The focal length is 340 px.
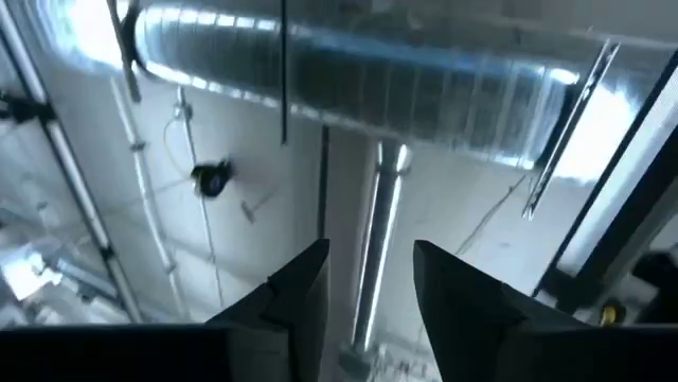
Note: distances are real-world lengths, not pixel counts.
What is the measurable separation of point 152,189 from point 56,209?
0.630m

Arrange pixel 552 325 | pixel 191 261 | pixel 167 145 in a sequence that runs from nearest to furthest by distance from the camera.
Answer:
pixel 552 325 → pixel 167 145 → pixel 191 261

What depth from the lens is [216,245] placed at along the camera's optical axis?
4.022 ft

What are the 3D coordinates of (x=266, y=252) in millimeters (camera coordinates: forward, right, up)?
(1144, -252, -193)

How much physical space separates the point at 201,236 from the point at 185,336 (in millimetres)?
1303

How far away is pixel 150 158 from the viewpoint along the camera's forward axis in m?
1.143

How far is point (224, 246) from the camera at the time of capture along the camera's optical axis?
1.212m

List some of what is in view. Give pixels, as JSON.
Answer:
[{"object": "ceiling ductwork", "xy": [350, 79]}]

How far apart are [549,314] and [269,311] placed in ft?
0.163

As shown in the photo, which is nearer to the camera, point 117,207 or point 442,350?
point 442,350

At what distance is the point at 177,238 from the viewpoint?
1.290 m

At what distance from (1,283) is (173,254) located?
3.403 ft

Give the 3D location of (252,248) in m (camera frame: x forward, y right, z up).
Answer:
(1.164, -0.303, -0.185)

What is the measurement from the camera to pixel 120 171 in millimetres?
1236

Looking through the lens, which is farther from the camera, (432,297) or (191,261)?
(191,261)

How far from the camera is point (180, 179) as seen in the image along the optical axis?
113.5cm

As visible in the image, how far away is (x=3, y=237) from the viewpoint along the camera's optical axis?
5.453ft

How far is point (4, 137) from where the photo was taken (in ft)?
4.423
